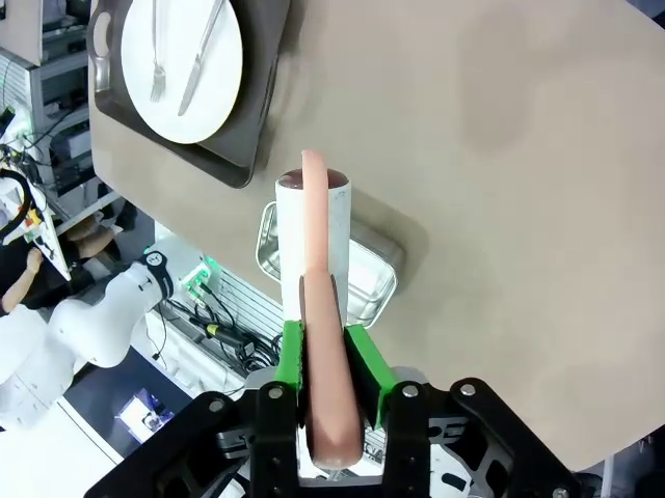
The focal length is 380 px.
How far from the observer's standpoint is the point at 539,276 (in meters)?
0.386

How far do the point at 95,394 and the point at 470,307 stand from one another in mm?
1140

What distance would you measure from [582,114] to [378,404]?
1.073 feet

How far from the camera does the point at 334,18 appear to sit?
13.45 inches

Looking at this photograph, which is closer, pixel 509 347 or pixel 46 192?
pixel 509 347

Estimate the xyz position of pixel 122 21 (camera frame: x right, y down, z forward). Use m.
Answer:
(-0.344, -0.381, 0.460)

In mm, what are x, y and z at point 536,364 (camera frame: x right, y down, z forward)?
(275, 149, 447)

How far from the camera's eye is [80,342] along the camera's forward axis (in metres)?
0.616

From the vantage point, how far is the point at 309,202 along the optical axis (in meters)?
0.180

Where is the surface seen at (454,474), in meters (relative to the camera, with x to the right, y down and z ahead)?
(0.243, 0.442, 0.644)

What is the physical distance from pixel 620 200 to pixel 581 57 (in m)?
0.146

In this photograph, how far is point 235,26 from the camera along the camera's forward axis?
370 millimetres

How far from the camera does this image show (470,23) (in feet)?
0.941

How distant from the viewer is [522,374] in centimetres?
46.5

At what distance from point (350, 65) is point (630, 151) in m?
0.299

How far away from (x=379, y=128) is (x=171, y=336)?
3.482 feet

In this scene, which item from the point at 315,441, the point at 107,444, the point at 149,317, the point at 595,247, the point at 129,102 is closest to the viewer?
the point at 315,441

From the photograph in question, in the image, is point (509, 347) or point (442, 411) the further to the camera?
point (509, 347)

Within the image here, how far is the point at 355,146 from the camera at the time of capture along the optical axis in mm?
414

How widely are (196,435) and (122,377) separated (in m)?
1.199

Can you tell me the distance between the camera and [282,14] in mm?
348

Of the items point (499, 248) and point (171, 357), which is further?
point (171, 357)

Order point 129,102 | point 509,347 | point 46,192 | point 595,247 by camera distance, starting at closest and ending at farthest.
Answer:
point 595,247 → point 509,347 → point 129,102 → point 46,192
